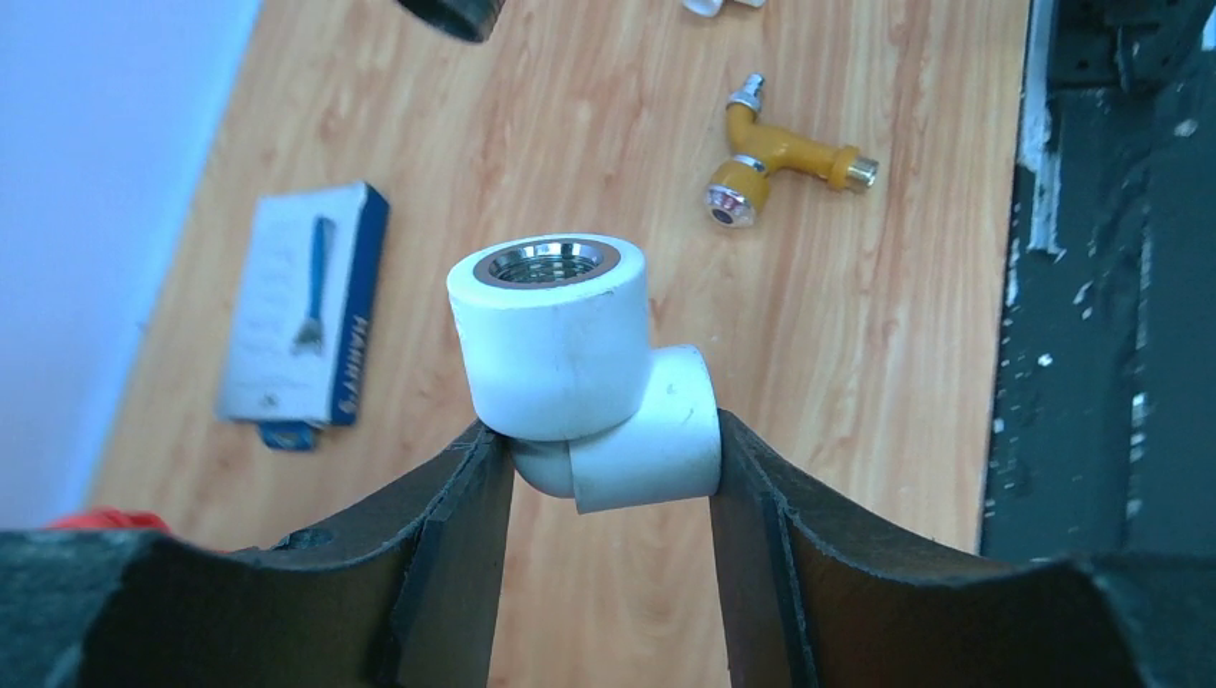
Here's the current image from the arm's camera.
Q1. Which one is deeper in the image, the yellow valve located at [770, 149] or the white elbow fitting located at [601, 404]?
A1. yellow valve

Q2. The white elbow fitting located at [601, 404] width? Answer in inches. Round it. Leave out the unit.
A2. 2

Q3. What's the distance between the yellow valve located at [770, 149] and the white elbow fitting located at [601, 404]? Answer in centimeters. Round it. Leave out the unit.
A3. 32

